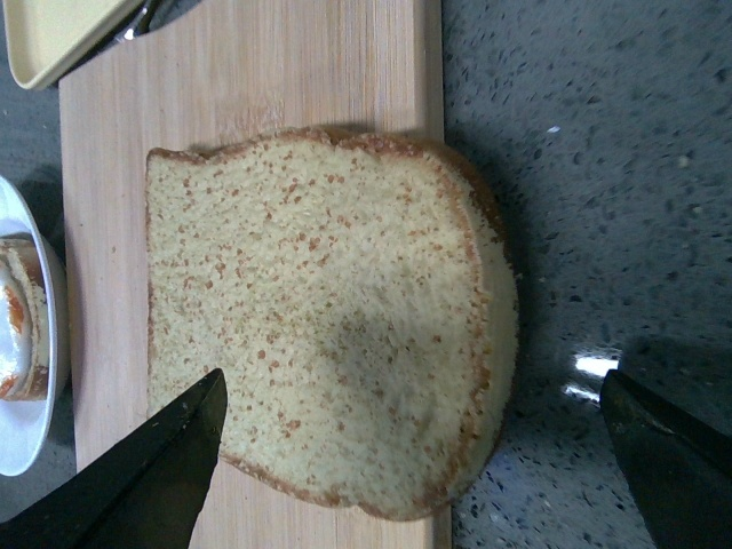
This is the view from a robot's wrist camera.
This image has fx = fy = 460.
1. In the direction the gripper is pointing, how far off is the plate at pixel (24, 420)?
~0.127 meters.
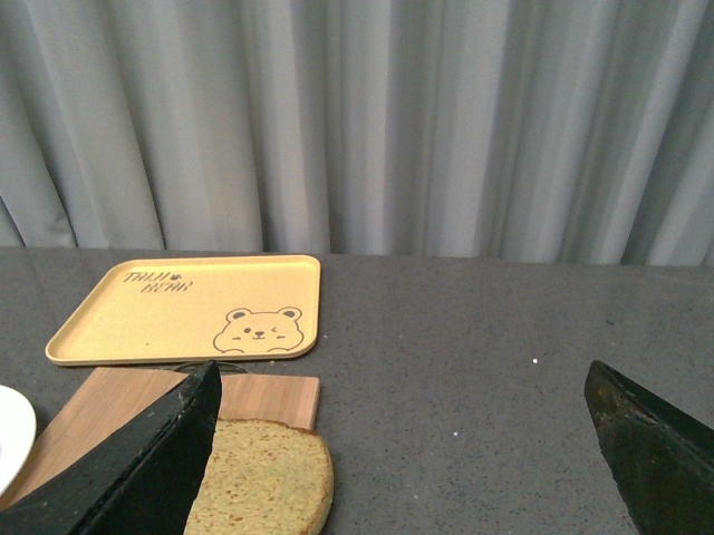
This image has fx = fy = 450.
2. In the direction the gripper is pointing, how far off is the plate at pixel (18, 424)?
~0.197 meters.
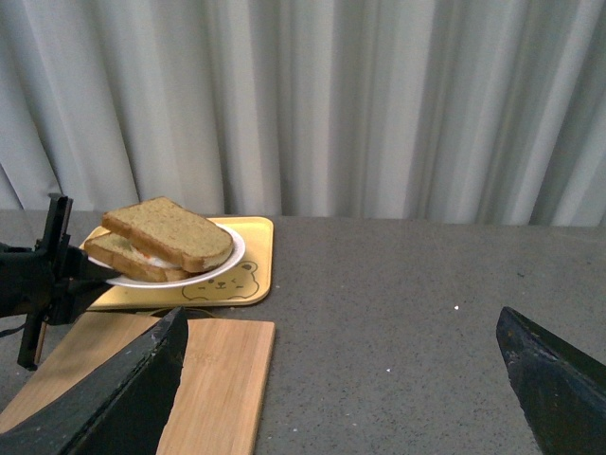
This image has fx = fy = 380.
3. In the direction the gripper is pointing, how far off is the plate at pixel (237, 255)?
~0.347 meters.
